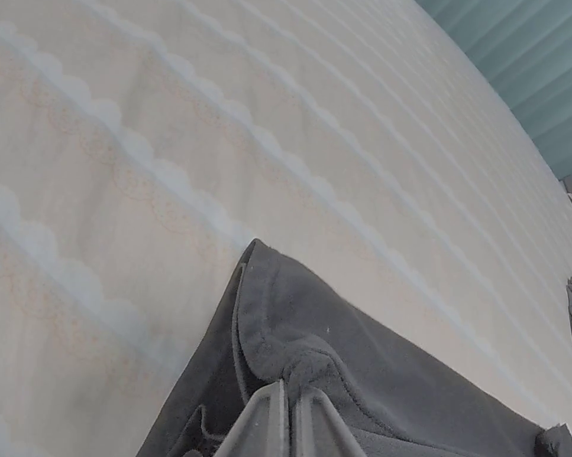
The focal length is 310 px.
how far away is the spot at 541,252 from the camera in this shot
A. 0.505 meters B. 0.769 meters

A

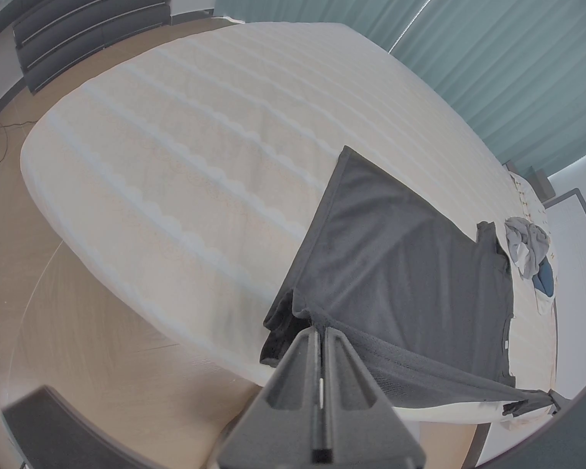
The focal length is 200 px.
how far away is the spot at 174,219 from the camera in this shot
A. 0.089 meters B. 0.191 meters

B

